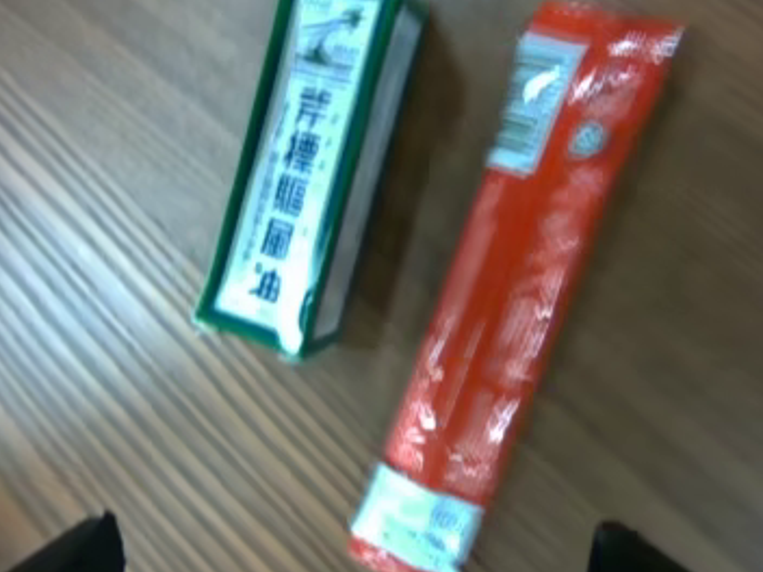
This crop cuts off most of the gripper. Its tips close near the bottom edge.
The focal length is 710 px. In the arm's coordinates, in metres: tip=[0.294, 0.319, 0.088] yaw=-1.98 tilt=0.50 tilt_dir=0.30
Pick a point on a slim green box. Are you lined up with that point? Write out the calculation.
Slim green box: pixel (352, 14)
Where the gripper would land: (469, 415)
Error right in the picture ~ -0.025 m
Error up in the picture ~ 0.095 m
Picture right, in the arm's axes = (cos(yaw), sin(yaw)) = (cos(-1.98), sin(-1.98)) = (-0.398, -0.917)
Picture up, in the arm's axes = (-sin(yaw), cos(yaw)) = (0.917, -0.398)
Move = error right * picture right + error up * picture up = -0.025 * (-0.398, -0.917) + 0.095 * (0.917, -0.398) = (0.097, -0.015) m
New position = tip + move = (0.294, 0.319) + (0.097, -0.015) = (0.391, 0.304) m
Distance to move = sqrt(0.097**2 + (-0.015)**2) = 0.098 m
Lined up (within 0.02 m)? 0.098 >= 0.02, so no
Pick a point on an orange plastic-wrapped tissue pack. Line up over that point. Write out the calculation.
Orange plastic-wrapped tissue pack: pixel (592, 55)
Where the gripper would land: (469, 415)
Error right in the picture ~ 0.028 m
Error up in the picture ~ 0.086 m
Picture right, in the arm's axes = (cos(yaw), sin(yaw)) = (cos(-1.98), sin(-1.98)) = (-0.398, -0.917)
Picture up, in the arm's axes = (-sin(yaw), cos(yaw)) = (0.917, -0.398)
Move = error right * picture right + error up * picture up = 0.028 * (-0.398, -0.917) + 0.086 * (0.917, -0.398) = (0.068, -0.060) m
New position = tip + move = (0.294, 0.319) + (0.068, -0.060) = (0.362, 0.259) m
Distance to move = sqrt(0.068**2 + (-0.060)**2) = 0.091 m
Already lined up (within 0.02 m)? 0.091 >= 0.02, so no
